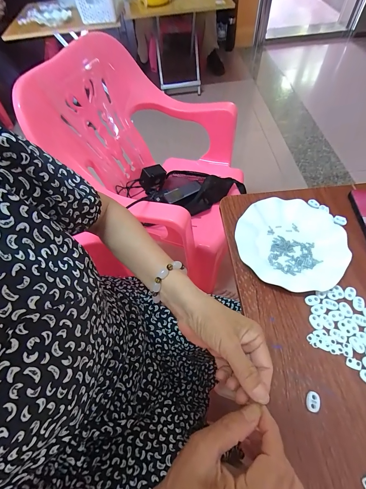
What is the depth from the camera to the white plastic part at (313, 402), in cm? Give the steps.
Opposite edges: (313, 391), (313, 413)
Physical size parallel to the image plane ≈ 2.9 cm
Apparent size = 413 − 391 = 22 px
Focal length ≈ 240 px
Depth = focal length × physical size / apparent size = 240 × 2.9 / 22 = 31.6 cm
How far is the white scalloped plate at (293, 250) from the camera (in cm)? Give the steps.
Opposite edges: (235, 242), (347, 242)
Physical size parallel to the image plane ≈ 20.1 cm
Apparent size = 347 − 235 = 112 px
Depth = focal length × physical size / apparent size = 240 × 20.1 / 112 = 43.1 cm
